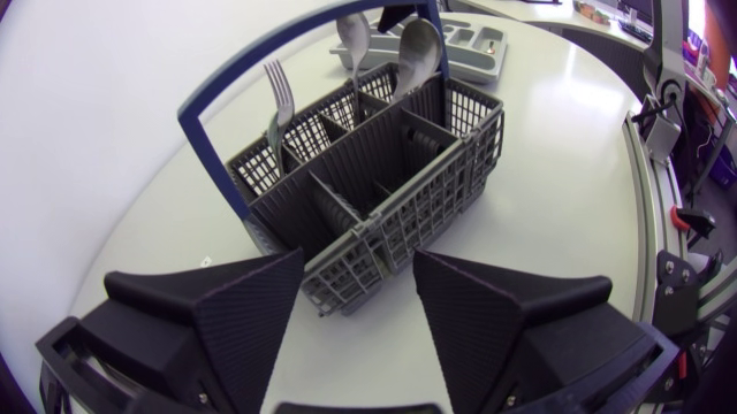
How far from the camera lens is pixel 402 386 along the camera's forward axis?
0.174 metres

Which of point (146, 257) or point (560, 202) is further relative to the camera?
point (146, 257)

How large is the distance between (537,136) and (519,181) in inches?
3.88

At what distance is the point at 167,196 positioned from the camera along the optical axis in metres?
0.430

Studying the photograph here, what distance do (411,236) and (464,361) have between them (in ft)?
0.490

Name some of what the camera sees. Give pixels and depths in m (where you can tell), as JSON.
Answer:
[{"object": "grey basket", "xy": [380, 173], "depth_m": 0.257}, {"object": "fork", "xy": [276, 85]}, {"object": "blue handle", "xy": [232, 74], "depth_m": 0.121}]

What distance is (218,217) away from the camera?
0.354m

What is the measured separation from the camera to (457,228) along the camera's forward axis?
0.260 metres

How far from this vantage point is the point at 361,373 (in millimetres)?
190

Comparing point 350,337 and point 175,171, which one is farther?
point 175,171

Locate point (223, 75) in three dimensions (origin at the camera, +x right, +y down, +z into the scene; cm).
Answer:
(-7.2, -6.1, 11.8)

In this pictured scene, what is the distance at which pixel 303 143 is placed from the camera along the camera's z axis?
266mm

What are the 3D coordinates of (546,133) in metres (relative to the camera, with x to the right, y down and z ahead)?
(0.279, -0.080, 0.307)

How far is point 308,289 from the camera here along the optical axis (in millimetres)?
162

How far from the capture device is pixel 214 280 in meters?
0.054

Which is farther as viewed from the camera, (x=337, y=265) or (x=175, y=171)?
(x=175, y=171)

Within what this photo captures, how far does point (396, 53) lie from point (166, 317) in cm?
50.9

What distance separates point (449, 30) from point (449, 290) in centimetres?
63.9
